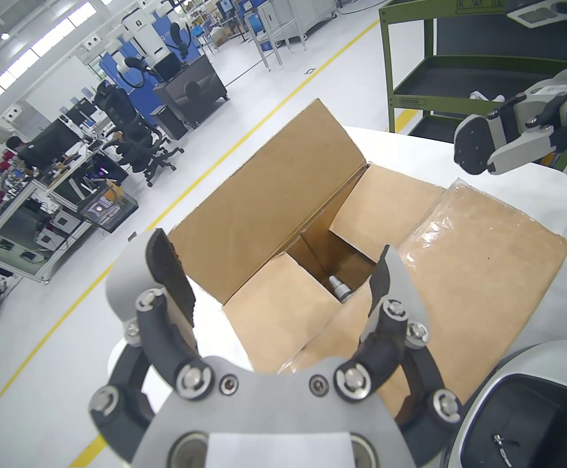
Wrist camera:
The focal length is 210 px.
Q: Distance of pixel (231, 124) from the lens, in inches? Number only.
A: 110.6
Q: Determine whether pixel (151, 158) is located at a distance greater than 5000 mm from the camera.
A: no
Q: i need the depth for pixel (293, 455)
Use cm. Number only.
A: 4.8
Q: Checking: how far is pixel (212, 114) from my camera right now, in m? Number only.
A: 3.407
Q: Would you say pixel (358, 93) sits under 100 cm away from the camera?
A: no
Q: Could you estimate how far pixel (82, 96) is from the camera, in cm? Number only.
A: 398.2
